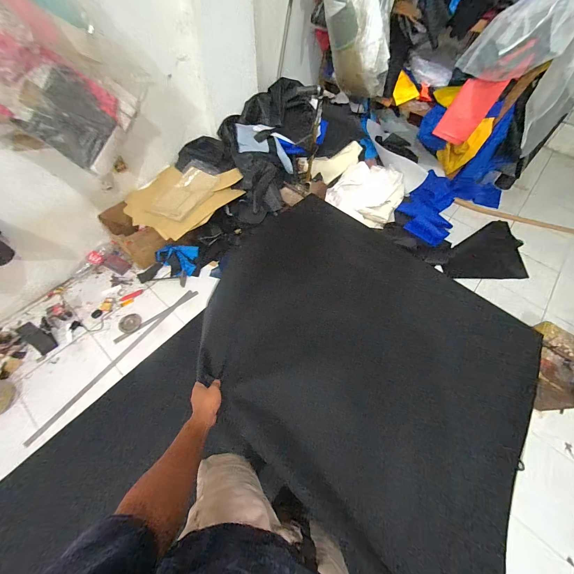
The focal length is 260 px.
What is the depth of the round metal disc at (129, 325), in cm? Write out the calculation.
Edges: (118, 323), (141, 323)
Actual size ≈ 14.0 cm
Size in pixels = 141 - 118 = 23 px
Distance = focal length · actual size / size in pixels = 260 · 14.0 / 23 = 158.3 cm
